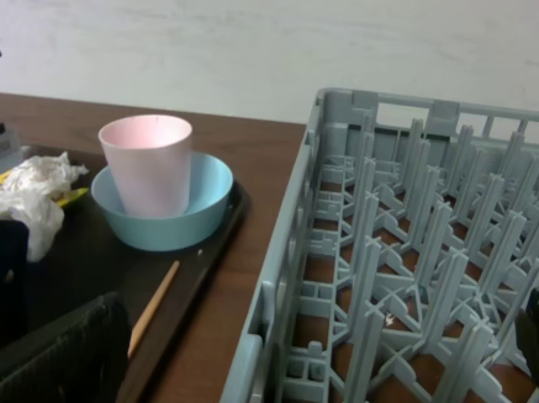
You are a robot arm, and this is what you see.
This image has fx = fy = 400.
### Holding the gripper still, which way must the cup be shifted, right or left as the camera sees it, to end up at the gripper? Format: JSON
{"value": "right"}

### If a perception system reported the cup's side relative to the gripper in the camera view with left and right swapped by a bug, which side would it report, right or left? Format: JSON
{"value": "right"}

